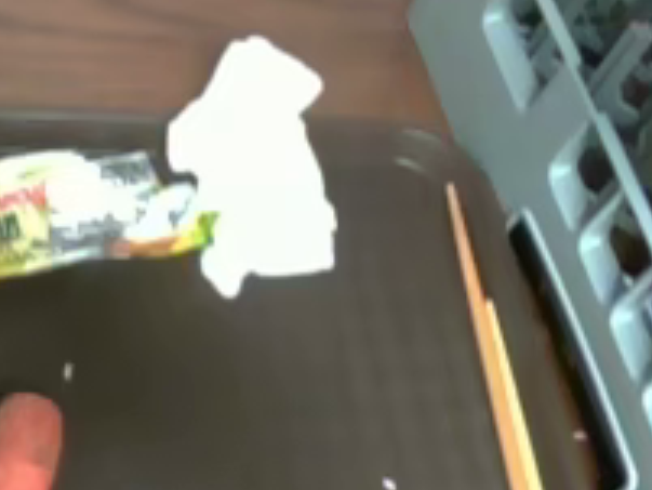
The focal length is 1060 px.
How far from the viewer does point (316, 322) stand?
492mm

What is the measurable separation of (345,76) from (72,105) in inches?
5.85

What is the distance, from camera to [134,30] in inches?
21.98

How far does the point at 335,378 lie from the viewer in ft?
1.575

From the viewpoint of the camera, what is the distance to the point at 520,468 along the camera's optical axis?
476 millimetres

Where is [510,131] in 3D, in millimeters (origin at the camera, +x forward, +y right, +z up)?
(534, 93, 56)

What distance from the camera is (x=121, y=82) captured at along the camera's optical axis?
53.8 cm

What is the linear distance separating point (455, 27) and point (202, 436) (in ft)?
0.865

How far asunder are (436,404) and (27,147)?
0.732 feet

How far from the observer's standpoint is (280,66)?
535 mm

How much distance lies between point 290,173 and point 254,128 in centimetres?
2.7

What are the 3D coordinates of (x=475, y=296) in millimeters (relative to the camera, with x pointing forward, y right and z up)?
(522, 74, -27)

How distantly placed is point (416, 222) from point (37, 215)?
187 millimetres

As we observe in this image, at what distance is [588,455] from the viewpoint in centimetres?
49.1

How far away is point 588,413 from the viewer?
0.501m

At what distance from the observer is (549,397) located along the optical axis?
0.501m

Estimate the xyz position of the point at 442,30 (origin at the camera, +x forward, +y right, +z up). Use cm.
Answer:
(58.7, 6.4, 11.5)
